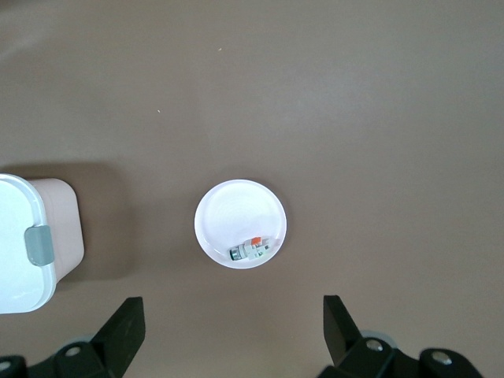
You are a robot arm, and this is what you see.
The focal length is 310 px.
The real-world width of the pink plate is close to 18.4 cm.
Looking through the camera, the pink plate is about 61.6 cm away.
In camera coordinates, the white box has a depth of 49.0 cm.
